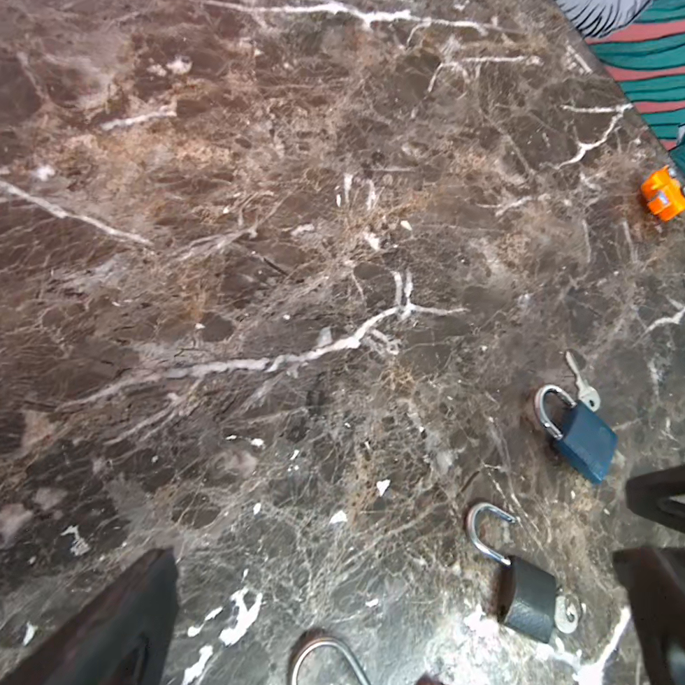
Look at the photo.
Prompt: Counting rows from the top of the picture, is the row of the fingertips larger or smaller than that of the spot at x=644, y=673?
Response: The row number is smaller for the fingertips.

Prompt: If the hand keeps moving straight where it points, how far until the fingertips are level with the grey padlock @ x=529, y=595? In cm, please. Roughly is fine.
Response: Roughly 10 cm ahead of the tips.

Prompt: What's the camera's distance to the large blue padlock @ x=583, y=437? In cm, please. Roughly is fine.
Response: Around 30 cm.

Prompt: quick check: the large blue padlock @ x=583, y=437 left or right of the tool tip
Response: Right, I think.

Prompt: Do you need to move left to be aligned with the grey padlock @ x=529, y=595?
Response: no

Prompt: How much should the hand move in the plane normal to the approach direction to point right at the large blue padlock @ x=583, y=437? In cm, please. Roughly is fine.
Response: Move the gripper 12 cm to the right and 12 cm down.

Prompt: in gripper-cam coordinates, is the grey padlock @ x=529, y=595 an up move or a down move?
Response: Should be down.

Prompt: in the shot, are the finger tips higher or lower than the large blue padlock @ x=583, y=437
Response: In the shot, the finger tips appear lower than the large blue padlock @ x=583, y=437.

